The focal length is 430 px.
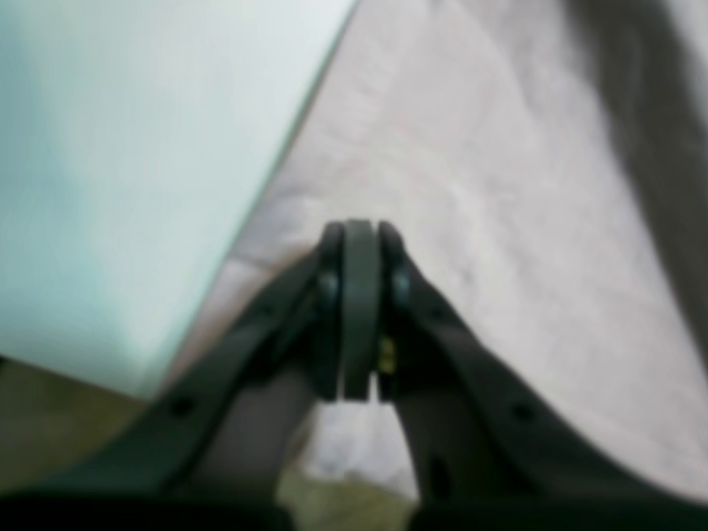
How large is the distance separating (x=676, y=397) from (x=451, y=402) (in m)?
0.163

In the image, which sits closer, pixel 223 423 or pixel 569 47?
pixel 223 423

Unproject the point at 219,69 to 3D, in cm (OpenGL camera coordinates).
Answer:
(-3.8, 5.5, -12.1)

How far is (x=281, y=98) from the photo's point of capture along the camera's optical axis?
0.409ft

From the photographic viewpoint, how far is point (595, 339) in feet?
0.540

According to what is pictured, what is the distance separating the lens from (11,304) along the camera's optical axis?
128 mm

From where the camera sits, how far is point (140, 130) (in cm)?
12.1

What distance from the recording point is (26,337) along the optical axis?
0.132 m

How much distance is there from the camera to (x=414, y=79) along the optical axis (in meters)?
0.131

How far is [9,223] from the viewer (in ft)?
0.401

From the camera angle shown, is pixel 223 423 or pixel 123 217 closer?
pixel 223 423

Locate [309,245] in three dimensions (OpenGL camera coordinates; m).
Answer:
(-0.014, 0.006, -0.137)

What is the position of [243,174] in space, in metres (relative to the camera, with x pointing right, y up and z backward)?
(-0.033, 0.027, -0.128)

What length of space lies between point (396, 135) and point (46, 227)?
0.354ft

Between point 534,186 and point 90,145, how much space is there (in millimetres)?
138

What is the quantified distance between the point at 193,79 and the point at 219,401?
0.311ft

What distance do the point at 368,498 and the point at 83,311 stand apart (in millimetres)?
123

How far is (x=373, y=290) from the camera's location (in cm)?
9.5

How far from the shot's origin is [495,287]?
15.2 cm
